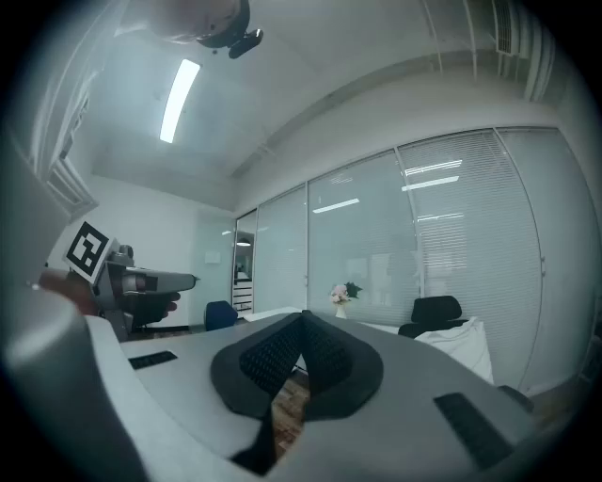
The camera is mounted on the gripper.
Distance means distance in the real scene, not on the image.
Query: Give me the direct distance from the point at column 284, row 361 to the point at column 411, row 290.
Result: 121.0 centimetres
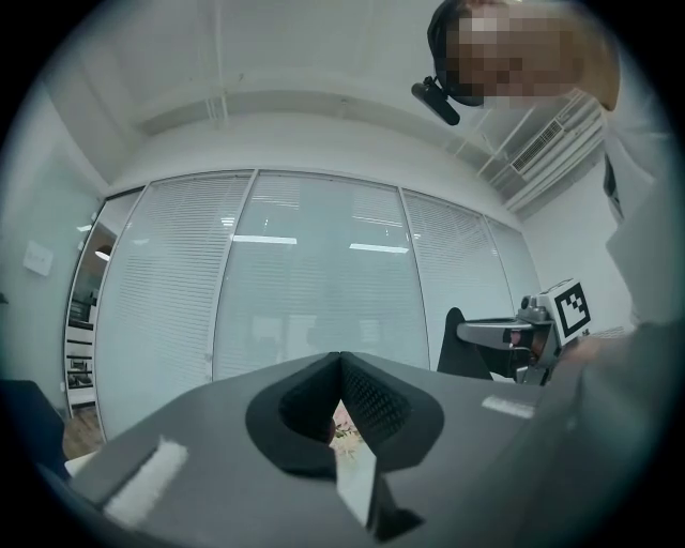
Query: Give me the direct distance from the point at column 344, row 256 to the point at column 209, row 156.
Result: 141.9 centimetres
